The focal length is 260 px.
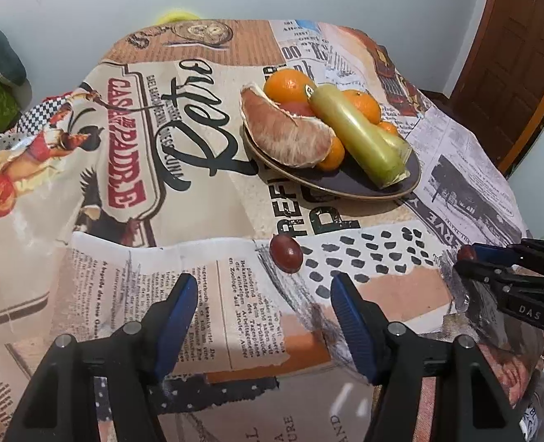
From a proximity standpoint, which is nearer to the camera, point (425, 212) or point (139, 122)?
point (425, 212)

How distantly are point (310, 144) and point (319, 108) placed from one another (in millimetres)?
51

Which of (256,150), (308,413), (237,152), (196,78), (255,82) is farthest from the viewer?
(255,82)

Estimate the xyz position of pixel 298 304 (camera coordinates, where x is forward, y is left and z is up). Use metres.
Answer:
(0.164, -0.018, -0.056)

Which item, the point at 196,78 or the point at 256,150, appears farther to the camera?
the point at 196,78

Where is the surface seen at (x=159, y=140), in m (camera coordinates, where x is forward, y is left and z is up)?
(0.239, 0.118, 0.085)

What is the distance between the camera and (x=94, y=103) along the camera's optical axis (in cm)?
24.5

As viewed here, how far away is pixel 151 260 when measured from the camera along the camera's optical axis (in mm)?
174

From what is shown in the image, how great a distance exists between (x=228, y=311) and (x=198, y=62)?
0.37 m

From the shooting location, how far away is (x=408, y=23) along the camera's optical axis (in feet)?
3.57

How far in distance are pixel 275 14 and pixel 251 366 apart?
1.40m

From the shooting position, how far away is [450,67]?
1448mm

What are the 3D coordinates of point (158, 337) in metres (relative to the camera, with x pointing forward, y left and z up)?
(0.072, 0.037, -0.039)

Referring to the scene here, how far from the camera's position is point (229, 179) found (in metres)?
0.21

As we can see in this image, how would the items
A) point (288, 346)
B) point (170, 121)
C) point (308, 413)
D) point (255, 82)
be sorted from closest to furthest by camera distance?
point (308, 413) < point (288, 346) < point (170, 121) < point (255, 82)

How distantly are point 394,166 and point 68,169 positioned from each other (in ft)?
1.00

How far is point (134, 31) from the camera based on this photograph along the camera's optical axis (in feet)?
2.67

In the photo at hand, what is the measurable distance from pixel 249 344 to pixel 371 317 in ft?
0.29

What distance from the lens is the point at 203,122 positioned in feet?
0.88

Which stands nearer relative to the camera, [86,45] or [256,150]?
[256,150]

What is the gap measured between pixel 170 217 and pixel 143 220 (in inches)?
1.03

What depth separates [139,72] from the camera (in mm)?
313

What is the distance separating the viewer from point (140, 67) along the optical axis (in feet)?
1.04
